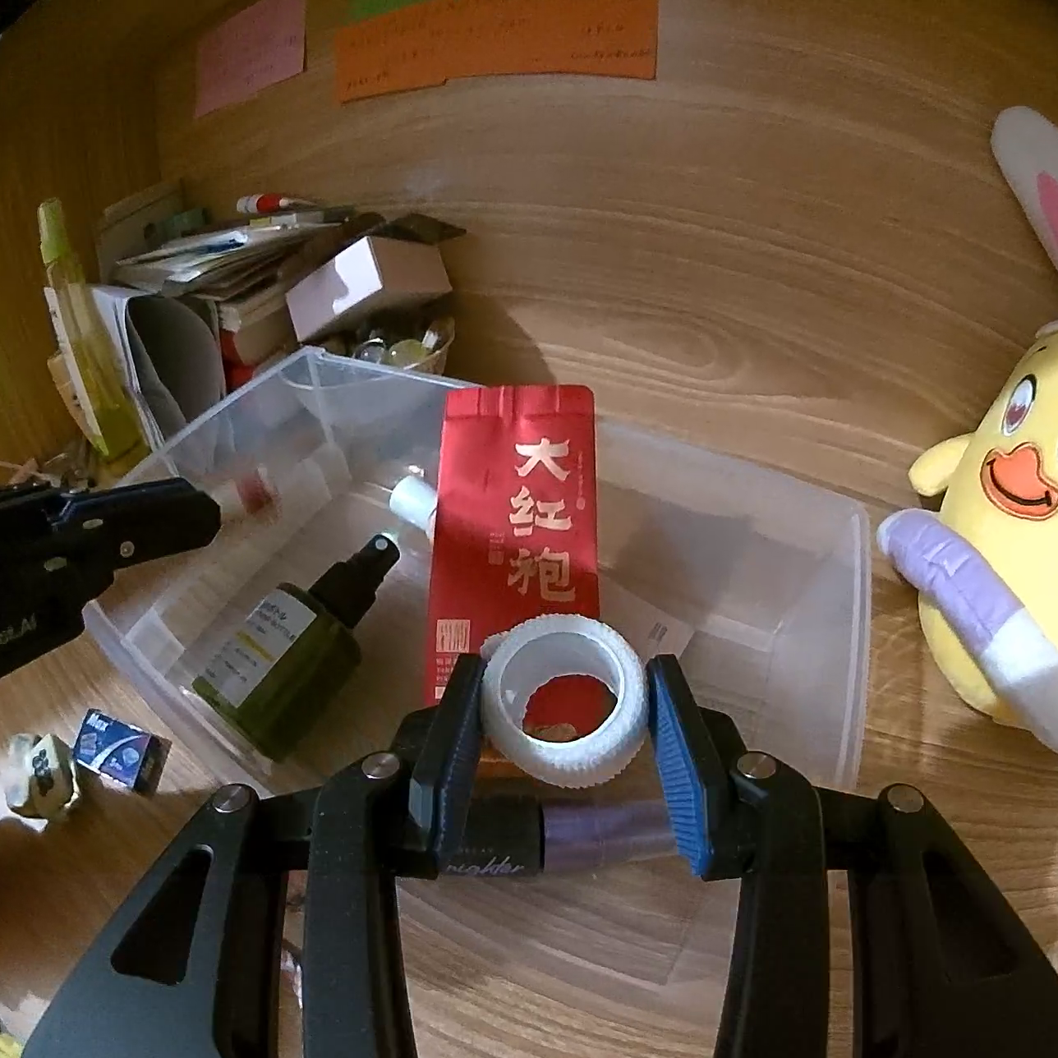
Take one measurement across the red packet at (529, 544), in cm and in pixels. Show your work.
True size ≈ 5.4 cm
Endpoints: (434, 543), (596, 546)
Apparent size = √((596 - 434)² + (546 - 543)²) = 162 px
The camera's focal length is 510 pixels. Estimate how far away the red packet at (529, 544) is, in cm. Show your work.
Distance = focal length × true size / apparent size = 510 × 5.4 / 162 = 17.0 cm
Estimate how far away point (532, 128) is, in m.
0.204
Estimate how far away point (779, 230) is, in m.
0.200
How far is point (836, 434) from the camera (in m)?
0.258
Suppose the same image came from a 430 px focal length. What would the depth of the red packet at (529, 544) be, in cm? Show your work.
Distance = focal length × true size / apparent size = 430 × 5.4 / 162 = 14.3 cm
